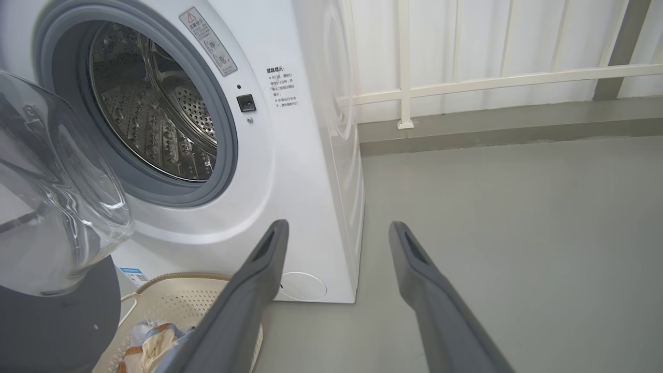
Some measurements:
Looking at this photo, is pixel (557,65) or the floor @ (518,206) farther from where the picture was taken?
(1) the floor @ (518,206) (2) pixel (557,65)
-> (2) pixel (557,65)
Report the depth value at pixel (418,81).
(1) 1.03m (2) 2.26m (3) 10.76m (4) 4.93m
-> (1) 1.03m
For the log: distance between pixel (557,65) and the floor @ (518,206)?
(1) 1.33m (2) 0.29m (3) 0.62m (4) 0.13m
-> (3) 0.62m
Find the distance between pixel (133,248) and the camera.
(1) 1.10m (2) 0.54m
-> (2) 0.54m
Check if pixel (529,331) is closer to camera than pixel (416,99).
(1) No (2) Yes
-> (2) Yes
What distance separates pixel (137,262) from the camera?
(1) 0.57m (2) 2.12m (3) 0.89m (4) 1.37m
-> (1) 0.57m
Judge whether pixel (541,115) lies more than 0.5m away from the camera.
(1) Yes (2) No
-> (1) Yes
